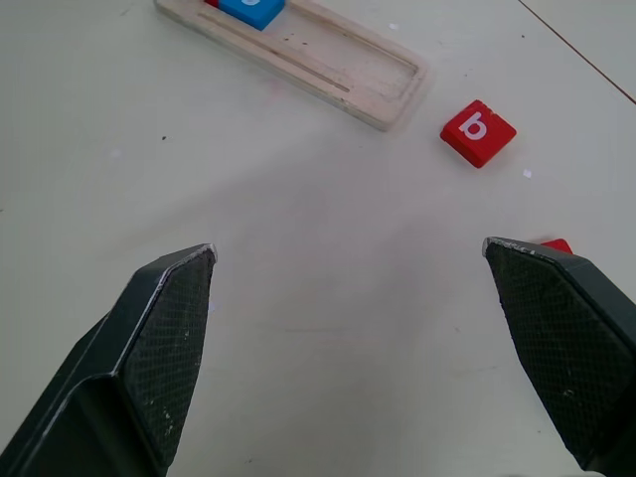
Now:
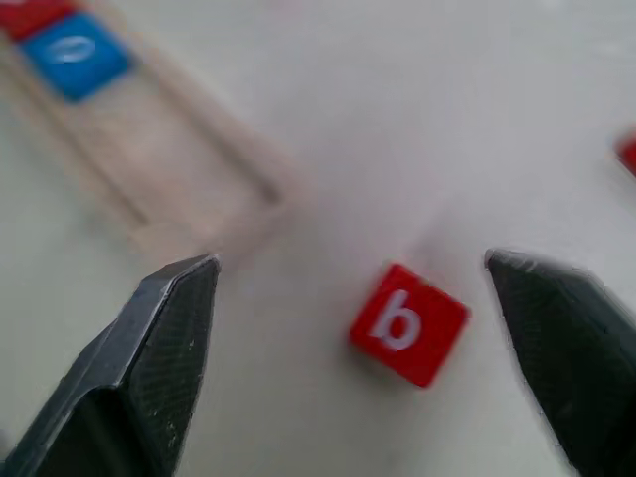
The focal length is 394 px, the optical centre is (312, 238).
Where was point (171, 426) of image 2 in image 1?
on the gripper
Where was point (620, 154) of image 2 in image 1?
hidden
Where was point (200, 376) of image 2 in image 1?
on the gripper
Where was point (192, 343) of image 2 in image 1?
on the gripper
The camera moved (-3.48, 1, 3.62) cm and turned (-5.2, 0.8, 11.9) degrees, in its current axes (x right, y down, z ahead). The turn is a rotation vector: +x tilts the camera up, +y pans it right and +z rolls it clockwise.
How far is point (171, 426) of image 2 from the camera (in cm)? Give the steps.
In image 1: it moves with the camera, so can't triangulate
Depth ~ 6.8 cm
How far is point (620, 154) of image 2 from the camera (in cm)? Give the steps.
In image 1: hidden, so can't triangulate
Depth ~ 15.6 cm
